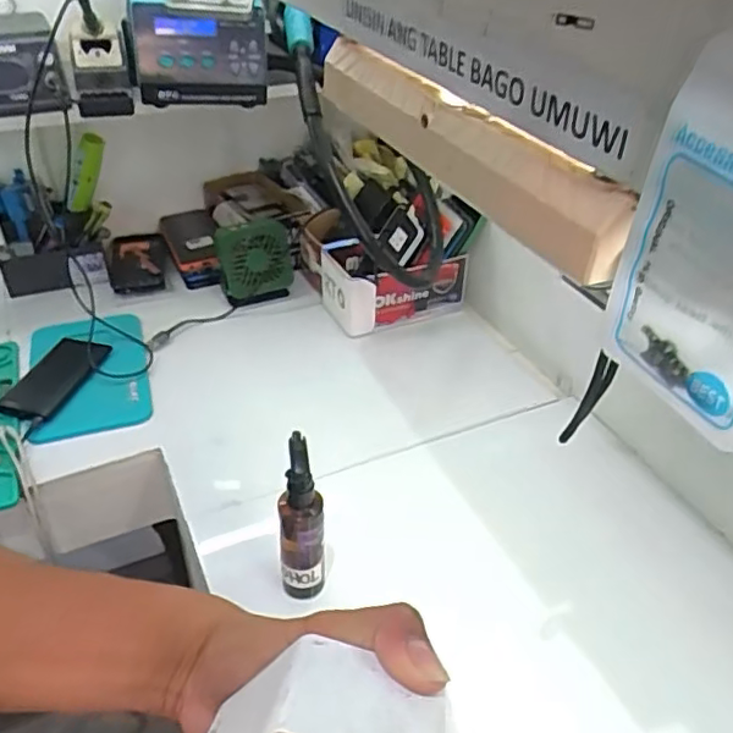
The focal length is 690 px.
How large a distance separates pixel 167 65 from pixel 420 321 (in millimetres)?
454

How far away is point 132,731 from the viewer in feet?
4.172

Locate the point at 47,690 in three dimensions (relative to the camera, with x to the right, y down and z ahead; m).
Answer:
(-0.147, 0.149, 0.316)

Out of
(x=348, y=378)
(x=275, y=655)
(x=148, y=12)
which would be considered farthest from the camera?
(x=348, y=378)

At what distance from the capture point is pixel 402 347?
94.5cm

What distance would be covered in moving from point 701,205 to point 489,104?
5.86 inches

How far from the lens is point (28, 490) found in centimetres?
71.2

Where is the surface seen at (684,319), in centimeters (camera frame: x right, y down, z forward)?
(12.2, -1.8, 26.5)

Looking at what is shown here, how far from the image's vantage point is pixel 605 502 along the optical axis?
788 millimetres

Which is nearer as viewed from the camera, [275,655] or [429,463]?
[275,655]

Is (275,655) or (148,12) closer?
(275,655)

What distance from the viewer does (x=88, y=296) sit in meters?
0.942

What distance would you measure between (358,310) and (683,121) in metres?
0.669

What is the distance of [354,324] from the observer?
920 millimetres

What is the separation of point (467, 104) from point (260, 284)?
63.8 cm

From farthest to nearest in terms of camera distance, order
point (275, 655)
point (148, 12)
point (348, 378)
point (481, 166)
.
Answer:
1. point (348, 378)
2. point (148, 12)
3. point (481, 166)
4. point (275, 655)

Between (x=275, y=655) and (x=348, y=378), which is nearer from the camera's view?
(x=275, y=655)

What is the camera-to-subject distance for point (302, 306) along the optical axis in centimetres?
99.6

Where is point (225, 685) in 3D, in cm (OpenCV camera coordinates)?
(-6.1, 13.7, 29.7)

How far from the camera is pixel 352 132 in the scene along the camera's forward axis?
103.5 cm

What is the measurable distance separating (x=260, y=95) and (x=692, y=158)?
25.56 inches

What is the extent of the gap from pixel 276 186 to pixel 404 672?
91.1cm

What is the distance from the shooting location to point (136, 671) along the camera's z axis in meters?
0.317
